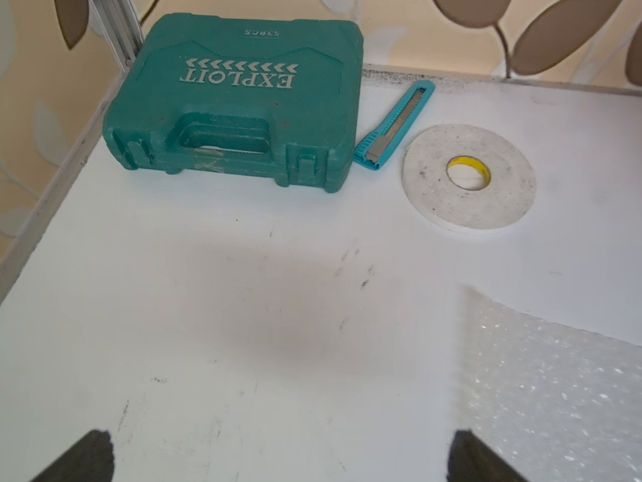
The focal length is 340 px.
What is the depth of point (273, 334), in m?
0.28
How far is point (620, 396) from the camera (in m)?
0.24
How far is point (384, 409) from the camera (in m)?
0.25
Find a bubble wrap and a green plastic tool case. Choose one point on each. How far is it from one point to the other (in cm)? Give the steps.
Bubble wrap: at (629, 428), depth: about 23.3 cm
Green plastic tool case: at (239, 95), depth: about 33.2 cm
Gap in the image plane: about 38.4 cm
Depth gap = 33.2 - 23.3 = 9.9 cm
Straight-line distance = sqrt(gap in the image plane^2 + depth gap^2) = sqrt(38.4^2 + 9.9^2) = 39.7 cm
